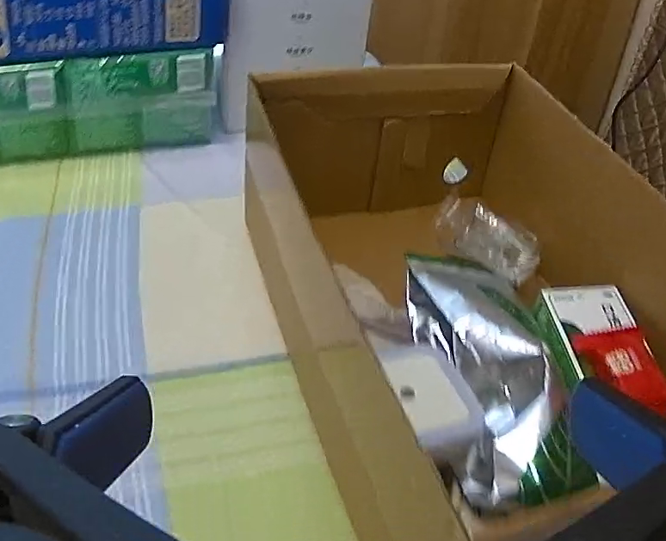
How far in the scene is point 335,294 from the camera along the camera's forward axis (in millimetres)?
268

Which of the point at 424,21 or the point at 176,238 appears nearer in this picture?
the point at 176,238

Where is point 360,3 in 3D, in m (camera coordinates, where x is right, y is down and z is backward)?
(0.023, -0.236, -0.535)

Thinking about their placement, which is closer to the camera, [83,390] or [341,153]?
[83,390]

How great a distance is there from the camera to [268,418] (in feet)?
1.20

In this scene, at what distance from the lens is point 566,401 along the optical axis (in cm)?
30.4

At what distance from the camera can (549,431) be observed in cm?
28.7

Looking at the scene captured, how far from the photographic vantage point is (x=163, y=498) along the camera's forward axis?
0.32 m

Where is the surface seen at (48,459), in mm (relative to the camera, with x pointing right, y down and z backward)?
(-40, 27, -82)

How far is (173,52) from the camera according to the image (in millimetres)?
499

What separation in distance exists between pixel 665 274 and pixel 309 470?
0.24 m

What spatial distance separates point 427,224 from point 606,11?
0.59m

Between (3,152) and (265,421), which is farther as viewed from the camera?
(3,152)

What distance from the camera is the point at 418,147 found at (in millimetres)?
483

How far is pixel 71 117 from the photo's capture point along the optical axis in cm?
50.4

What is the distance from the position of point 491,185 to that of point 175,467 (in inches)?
13.44

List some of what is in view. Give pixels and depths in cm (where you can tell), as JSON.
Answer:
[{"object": "clear bag", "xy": [488, 234]}, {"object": "foil pouch", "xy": [479, 367], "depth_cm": 32.4}, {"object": "small carton", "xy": [608, 341], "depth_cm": 32.6}, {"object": "plain carton", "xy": [303, 23], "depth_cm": 53.2}, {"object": "cardboard box", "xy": [548, 230], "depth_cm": 45.9}]

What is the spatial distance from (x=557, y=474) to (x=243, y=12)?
42.9cm
